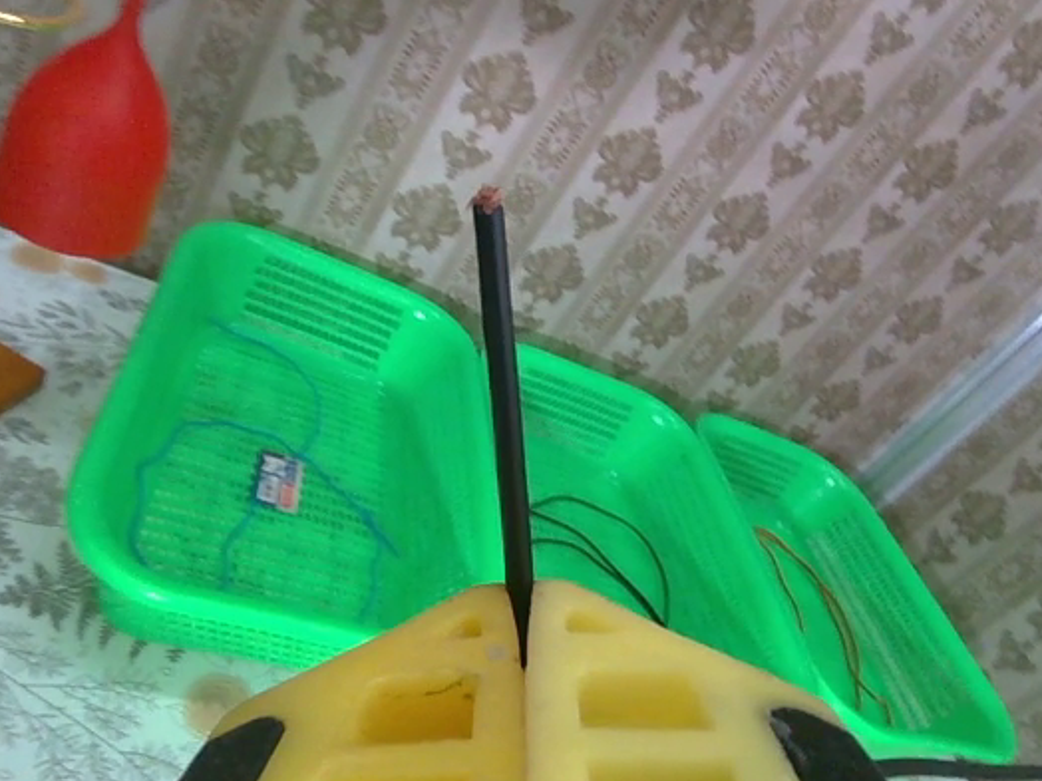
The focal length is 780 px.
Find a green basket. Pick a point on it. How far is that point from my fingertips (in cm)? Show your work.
Where the fingertips would meet: pixel (526, 626), depth ~ 9.4 cm
Green basket: pixel (917, 664), depth ~ 78.2 cm
Forward = object depth - fingertip depth = 78.2 - 9.4 = 68.8 cm
Right of the fingertips ~ 41.2 cm
Down from the fingertips ~ 29.4 cm
Straight-line distance = sqrt(forward**2 + right**2 + down**2) = sqrt(68.8**2 + 41.2**2 + 29.4**2) = 85.4 cm
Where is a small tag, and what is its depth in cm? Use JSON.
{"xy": [277, 485], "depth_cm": 58.4}
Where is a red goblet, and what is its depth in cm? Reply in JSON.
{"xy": [82, 152], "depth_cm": 37.8}
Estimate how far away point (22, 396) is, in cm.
52.5
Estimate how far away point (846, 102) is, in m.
0.712
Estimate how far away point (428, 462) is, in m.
0.642
